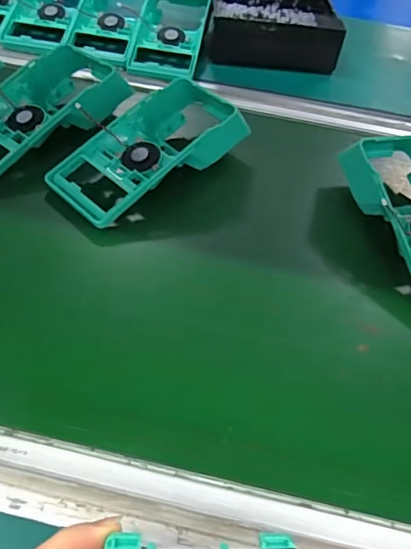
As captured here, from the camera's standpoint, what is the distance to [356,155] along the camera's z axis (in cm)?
42.5

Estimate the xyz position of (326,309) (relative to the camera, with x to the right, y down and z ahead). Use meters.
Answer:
(0.212, 0.061, 0.866)

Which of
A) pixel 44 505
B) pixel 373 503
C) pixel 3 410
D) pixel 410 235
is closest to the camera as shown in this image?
pixel 44 505

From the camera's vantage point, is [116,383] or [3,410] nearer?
[3,410]

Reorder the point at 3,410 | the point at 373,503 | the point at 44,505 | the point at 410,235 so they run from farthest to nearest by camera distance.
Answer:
the point at 373,503 > the point at 3,410 > the point at 410,235 > the point at 44,505

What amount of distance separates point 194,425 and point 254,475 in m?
0.128

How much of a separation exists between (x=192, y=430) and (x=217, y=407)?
0.057 meters

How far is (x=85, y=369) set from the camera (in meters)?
0.787

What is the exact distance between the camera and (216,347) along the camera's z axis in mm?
872

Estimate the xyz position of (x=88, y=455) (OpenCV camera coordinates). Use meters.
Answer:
(-0.066, 0.101, 0.282)

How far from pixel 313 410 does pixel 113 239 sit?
568 millimetres

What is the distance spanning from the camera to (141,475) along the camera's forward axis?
27.3cm

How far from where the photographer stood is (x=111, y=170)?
42.7 centimetres

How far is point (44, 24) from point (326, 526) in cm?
61.1

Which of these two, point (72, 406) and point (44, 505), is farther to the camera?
point (72, 406)

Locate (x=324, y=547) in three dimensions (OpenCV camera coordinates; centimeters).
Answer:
(6.1, 13.9, 25.7)

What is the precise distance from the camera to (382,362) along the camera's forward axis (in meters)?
0.815

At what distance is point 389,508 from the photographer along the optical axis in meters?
0.778

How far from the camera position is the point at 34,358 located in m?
0.736

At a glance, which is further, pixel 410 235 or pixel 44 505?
pixel 410 235

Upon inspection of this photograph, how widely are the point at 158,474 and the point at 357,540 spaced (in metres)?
0.110

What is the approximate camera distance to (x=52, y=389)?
2.469 feet

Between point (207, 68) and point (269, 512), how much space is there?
0.510 metres
